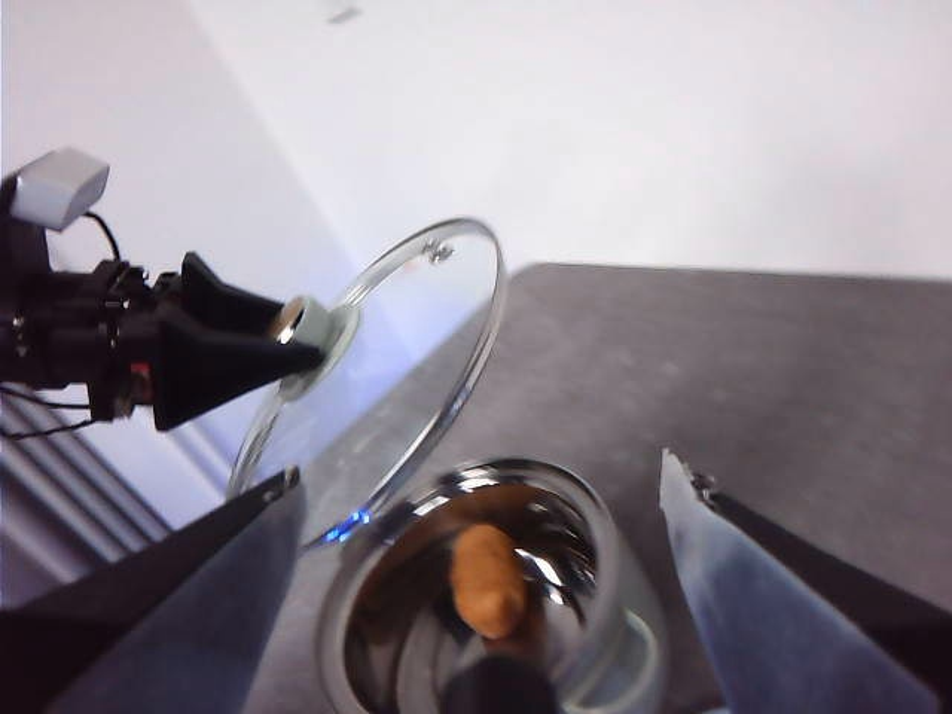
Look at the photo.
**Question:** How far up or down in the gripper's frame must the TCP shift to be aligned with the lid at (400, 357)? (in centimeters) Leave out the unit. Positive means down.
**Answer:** 7.1

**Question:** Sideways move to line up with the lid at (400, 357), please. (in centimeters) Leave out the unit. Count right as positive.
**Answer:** -5.0

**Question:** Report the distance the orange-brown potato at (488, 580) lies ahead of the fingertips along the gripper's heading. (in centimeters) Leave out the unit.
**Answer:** 30.1

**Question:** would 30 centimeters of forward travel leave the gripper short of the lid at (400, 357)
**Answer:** no

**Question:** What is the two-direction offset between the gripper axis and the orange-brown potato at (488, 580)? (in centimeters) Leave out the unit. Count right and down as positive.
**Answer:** 0.1, 27.5

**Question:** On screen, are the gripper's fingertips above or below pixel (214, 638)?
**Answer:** above

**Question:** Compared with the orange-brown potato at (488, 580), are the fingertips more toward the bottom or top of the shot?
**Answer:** top

